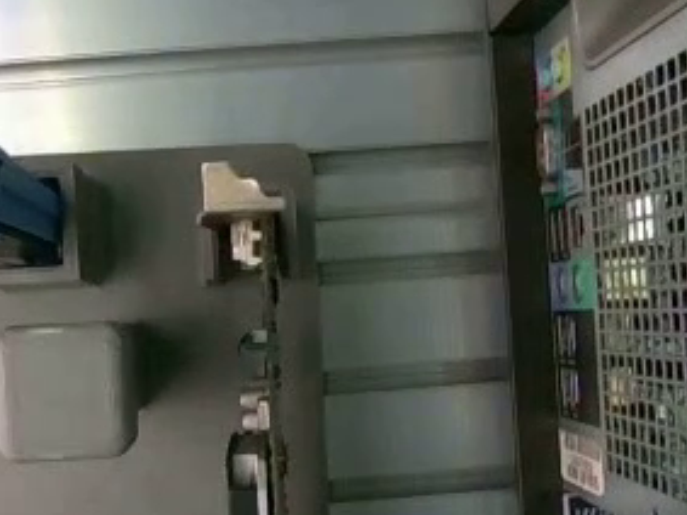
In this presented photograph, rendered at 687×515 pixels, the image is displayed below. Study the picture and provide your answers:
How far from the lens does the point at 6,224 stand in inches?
9.20

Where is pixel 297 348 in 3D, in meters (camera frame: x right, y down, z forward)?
(-0.017, 0.033, 0.342)

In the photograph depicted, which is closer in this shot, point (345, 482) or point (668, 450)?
point (668, 450)

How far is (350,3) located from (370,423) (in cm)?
15.2

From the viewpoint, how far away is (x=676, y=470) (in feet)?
0.83

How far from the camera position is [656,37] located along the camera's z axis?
25.5 cm

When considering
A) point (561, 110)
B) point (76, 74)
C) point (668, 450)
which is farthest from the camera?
point (76, 74)

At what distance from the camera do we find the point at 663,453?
0.845 feet

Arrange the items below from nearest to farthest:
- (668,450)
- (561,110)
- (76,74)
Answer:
(668,450) → (561,110) → (76,74)

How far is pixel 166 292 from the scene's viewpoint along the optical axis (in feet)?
1.10

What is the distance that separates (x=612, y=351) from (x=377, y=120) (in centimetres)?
12.1

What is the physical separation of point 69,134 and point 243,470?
0.490 feet

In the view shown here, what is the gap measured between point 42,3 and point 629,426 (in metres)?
0.25

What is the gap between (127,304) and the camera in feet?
1.09

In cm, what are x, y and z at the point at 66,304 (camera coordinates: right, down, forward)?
(-9.8, 1.7, 33.2)

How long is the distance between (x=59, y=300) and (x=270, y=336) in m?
0.10

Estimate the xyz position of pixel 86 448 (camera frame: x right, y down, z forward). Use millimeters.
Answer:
(-54, 40, 195)

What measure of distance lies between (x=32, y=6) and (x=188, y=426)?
0.532ft

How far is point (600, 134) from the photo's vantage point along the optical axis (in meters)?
0.29

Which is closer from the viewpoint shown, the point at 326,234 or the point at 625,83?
the point at 625,83

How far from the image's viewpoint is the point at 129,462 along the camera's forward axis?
330 millimetres

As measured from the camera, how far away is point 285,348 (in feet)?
1.12

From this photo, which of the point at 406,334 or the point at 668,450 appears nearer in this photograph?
the point at 668,450
